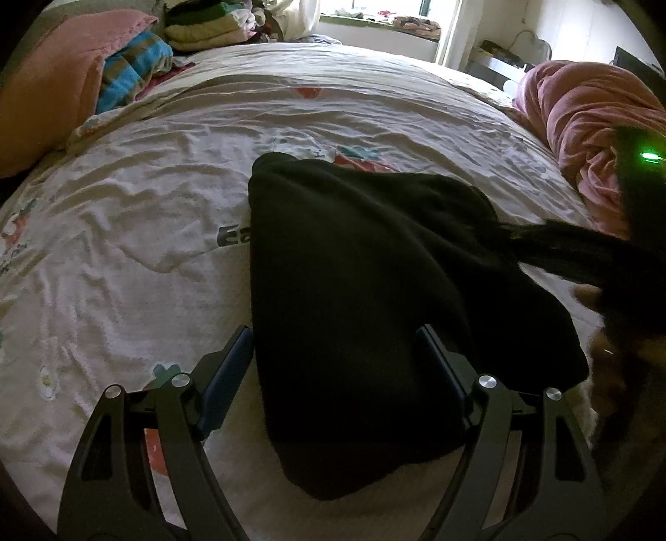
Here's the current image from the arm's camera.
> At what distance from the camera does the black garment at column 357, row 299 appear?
Somewhere near 131 mm.
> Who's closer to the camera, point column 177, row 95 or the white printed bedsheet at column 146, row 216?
The white printed bedsheet at column 146, row 216.
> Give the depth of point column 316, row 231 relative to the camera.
About 155 mm from the camera.
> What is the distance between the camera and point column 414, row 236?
It's roughly 161 mm from the lens.
